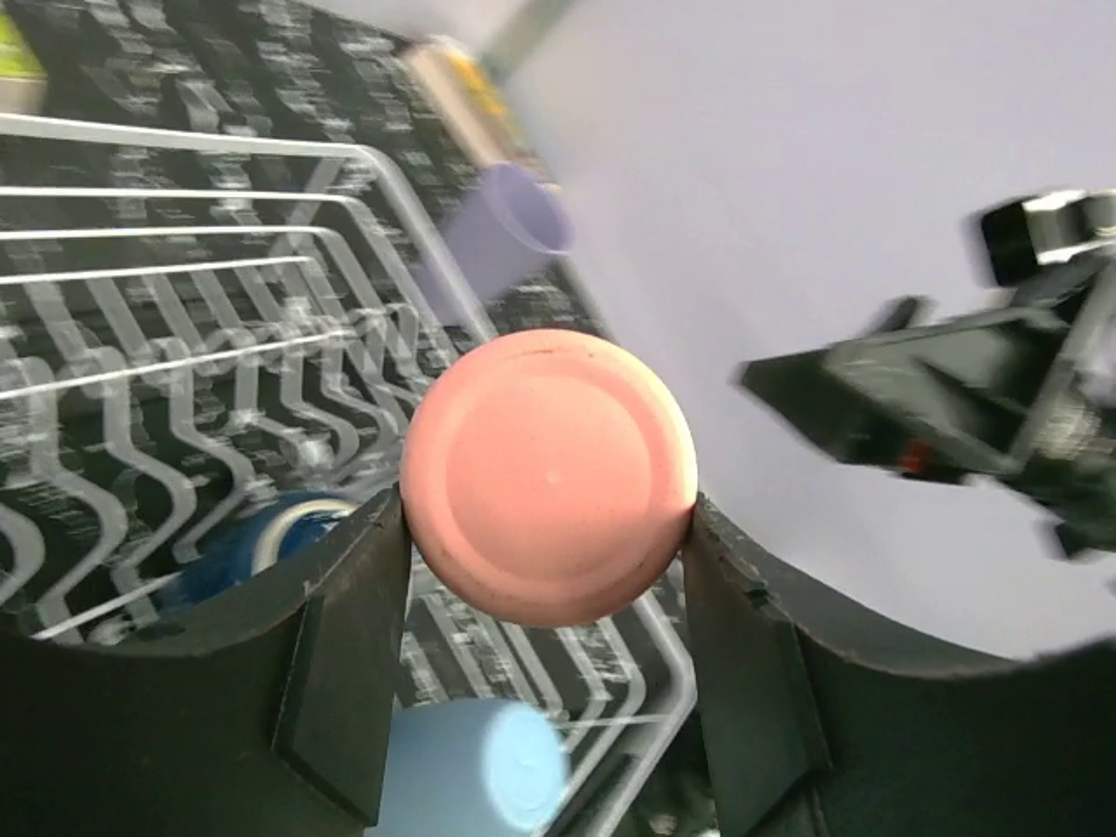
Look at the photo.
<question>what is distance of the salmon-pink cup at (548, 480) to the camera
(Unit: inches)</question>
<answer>5.3 in</answer>
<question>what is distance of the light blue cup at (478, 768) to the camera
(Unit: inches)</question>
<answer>11.0 in</answer>
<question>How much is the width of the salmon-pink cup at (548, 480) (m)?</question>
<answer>0.059 m</answer>
